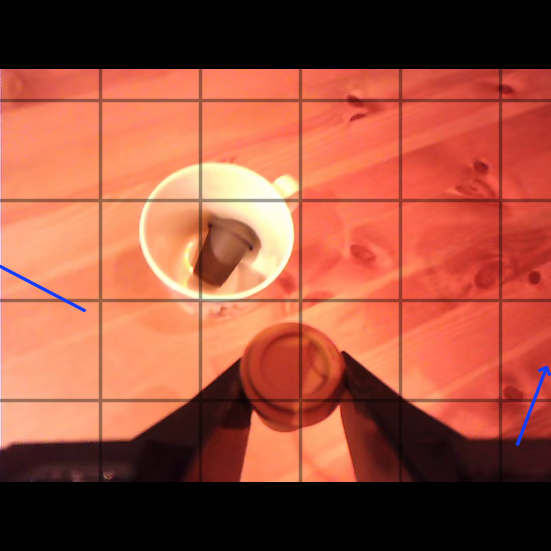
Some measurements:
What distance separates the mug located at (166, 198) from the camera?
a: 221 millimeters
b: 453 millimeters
a
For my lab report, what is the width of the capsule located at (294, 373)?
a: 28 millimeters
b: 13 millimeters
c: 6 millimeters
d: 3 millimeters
a
